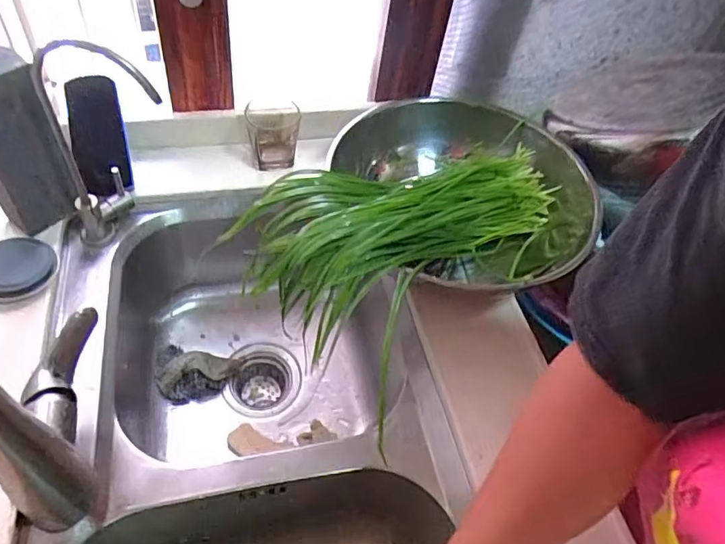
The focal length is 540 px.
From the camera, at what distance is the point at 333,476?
1.785 feet

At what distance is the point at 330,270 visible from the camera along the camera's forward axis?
51.9 centimetres

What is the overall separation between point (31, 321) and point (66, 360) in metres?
0.114

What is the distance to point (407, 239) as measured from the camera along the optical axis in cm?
55.7

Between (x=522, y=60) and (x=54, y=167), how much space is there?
0.662 metres

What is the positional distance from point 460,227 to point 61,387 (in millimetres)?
426

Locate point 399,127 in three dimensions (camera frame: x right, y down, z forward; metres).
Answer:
(0.048, -0.195, 0.710)

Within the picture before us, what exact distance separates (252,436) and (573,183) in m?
0.520

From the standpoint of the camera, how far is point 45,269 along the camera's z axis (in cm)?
56.9

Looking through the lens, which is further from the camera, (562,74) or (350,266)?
(562,74)

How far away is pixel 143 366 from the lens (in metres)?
0.737

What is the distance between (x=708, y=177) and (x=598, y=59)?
0.630m

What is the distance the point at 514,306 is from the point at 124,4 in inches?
59.88

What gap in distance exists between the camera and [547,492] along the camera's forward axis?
15.11 inches

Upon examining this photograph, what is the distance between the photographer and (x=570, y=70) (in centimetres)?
84.0

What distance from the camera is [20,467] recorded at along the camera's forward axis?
373 millimetres

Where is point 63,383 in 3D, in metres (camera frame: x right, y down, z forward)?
(-0.264, 0.097, 0.469)

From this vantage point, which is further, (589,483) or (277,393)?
(277,393)

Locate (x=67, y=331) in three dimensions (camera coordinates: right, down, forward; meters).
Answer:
(-0.262, 0.052, 0.467)

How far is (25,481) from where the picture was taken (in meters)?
0.389

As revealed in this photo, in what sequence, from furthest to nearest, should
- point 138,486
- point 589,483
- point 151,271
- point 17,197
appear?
point 151,271, point 17,197, point 138,486, point 589,483

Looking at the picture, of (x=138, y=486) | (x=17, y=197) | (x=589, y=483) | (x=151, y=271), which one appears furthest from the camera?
(x=151, y=271)
